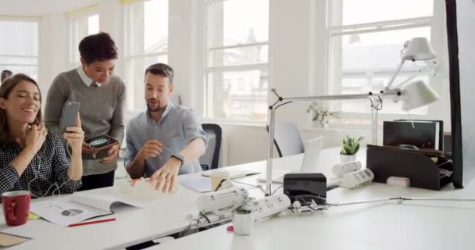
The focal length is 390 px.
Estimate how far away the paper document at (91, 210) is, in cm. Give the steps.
Edges: (30, 211), (139, 206)
Physical size: about 39.0 cm
Apparent size = sqrt((139 - 30)^2 + (211 - 206)^2) = 109 px
Depth = focal length * physical size / apparent size = 390 * 39.0 / 109 = 139.5 cm
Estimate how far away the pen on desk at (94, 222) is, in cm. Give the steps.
Edges: (67, 225), (116, 218)
Physical size: about 15.9 cm
Apparent size = sqrt((116 - 67)^2 + (225 - 218)^2) = 49 px
Depth = focal length * physical size / apparent size = 390 * 15.9 / 49 = 126.6 cm
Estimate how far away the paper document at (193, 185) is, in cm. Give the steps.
Edges: (179, 183), (211, 183)
Physical size: about 15.1 cm
Apparent size = 211 - 179 = 32 px
Depth = focal length * physical size / apparent size = 390 * 15.1 / 32 = 184.0 cm
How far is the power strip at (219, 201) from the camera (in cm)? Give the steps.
Edges: (197, 204), (248, 195)
Physical size: about 18.4 cm
Apparent size = sqrt((248 - 197)^2 + (204 - 195)^2) = 52 px
Depth = focal length * physical size / apparent size = 390 * 18.4 / 52 = 138.0 cm
